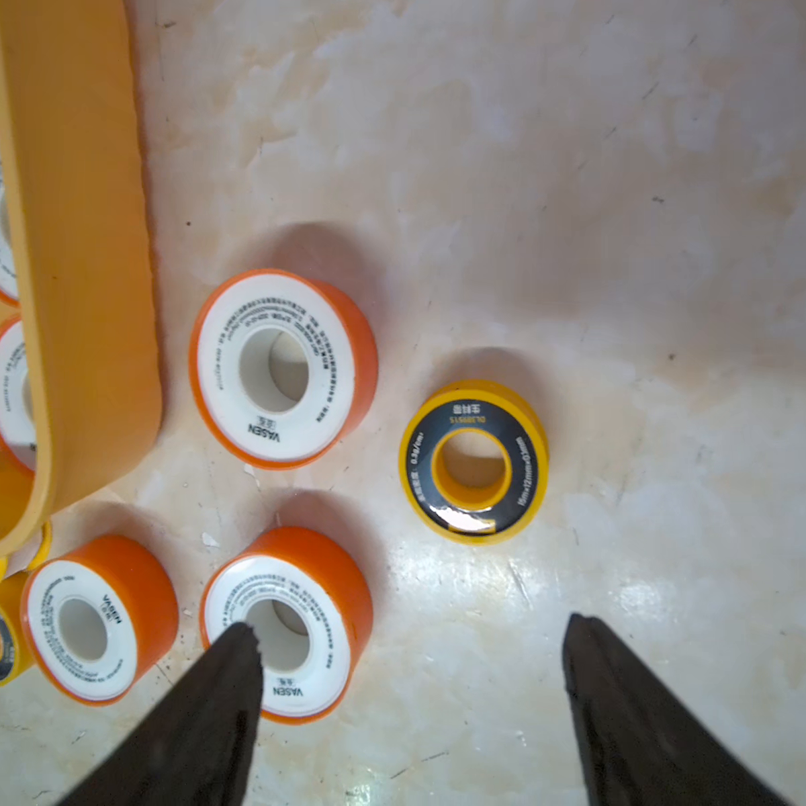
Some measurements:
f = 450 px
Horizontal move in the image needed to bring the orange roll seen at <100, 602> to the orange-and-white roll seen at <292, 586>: right.
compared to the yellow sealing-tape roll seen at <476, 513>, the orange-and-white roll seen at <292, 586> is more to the left in this shot.
